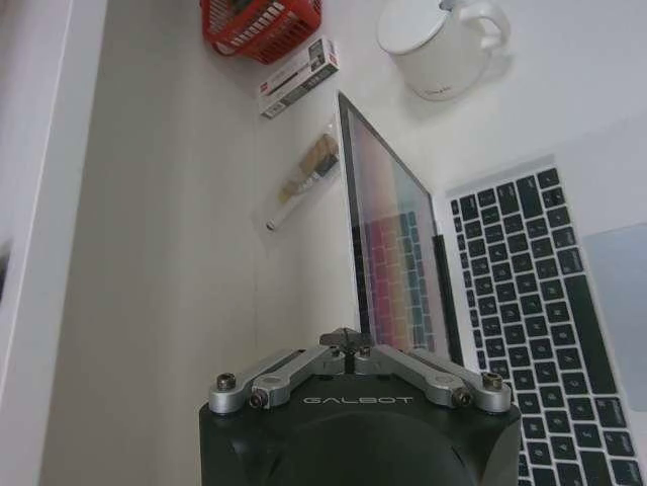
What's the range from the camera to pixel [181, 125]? 56.8cm, roughly.
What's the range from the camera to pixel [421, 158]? 45.9cm, roughly.
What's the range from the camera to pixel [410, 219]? 35.3cm, roughly.
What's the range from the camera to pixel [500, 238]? 37.6cm, roughly.
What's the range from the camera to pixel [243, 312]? 56.9cm, roughly.
